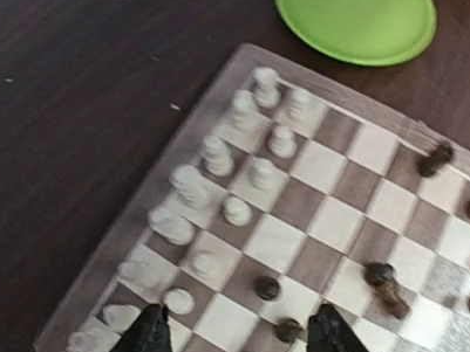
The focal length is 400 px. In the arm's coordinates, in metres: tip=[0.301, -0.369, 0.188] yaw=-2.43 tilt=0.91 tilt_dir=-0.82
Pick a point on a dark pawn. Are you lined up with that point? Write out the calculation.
Dark pawn: pixel (440, 157)
Going straight down, the gripper lands at: (251, 315)
Gap right in the picture ≈ 0.124 m
Gap up in the picture ≈ 0.090 m
Picture right, in the arm's axes = (cos(yaw), sin(yaw)) = (cos(-2.43), sin(-2.43)) = (-0.757, -0.653)
Picture up, in the arm's axes = (-sin(yaw), cos(yaw)) = (0.653, -0.757)
Move = gap right × picture right + gap up × picture up = 0.124 × (-0.757, -0.653) + 0.090 × (0.653, -0.757) = (-0.035, -0.149) m
Target = tip + move = (0.301, -0.369) + (-0.035, -0.149) = (0.266, -0.518) m
Distance to move = √((-0.035)² + (-0.149)²) = 0.153 m
Lined up (within 0.02 m)? 0.153 ≥ 0.02, so no
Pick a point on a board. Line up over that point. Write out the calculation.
Board: pixel (348, 204)
Going straight down, the gripper lands at: (251, 315)
Gap right in the picture ≈ 0.066 m
Gap up in the picture ≈ 0.072 m
Picture right, in the arm's axes = (cos(yaw), sin(yaw)) = (cos(-2.43), sin(-2.43)) = (-0.757, -0.653)
Picture up, in the arm's axes = (-sin(yaw), cos(yaw)) = (0.653, -0.757)
Move = gap right × picture right + gap up × picture up = 0.066 × (-0.757, -0.653) + 0.072 × (0.653, -0.757) = (-0.003, -0.098) m
Target = tip + move = (0.301, -0.369) + (-0.003, -0.098) = (0.298, -0.467) m
Distance to move = √((-0.003)² + (-0.098)²) = 0.098 m
Lined up before the move (within 0.02 m)? 0.098 ≥ 0.02, so no
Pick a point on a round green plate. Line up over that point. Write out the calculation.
Round green plate: pixel (351, 1)
Going straight down, the gripper lands at: (251, 315)
Gap right in the picture ≈ 0.099 m
Gap up in the picture ≈ 0.269 m
Picture right, in the arm's axes = (cos(yaw), sin(yaw)) = (cos(-2.43), sin(-2.43)) = (-0.757, -0.653)
Picture up, in the arm's axes = (-sin(yaw), cos(yaw)) = (0.653, -0.757)
Move = gap right × picture right + gap up × picture up = 0.099 × (-0.757, -0.653) + 0.269 × (0.653, -0.757) = (0.101, -0.268) m
Target = tip + move = (0.301, -0.369) + (0.101, -0.268) = (0.402, -0.637) m
Distance to move = √(0.101² + (-0.268)²) = 0.286 m
Lined up before the move (within 0.02 m)? 0.286 ≥ 0.02, so no
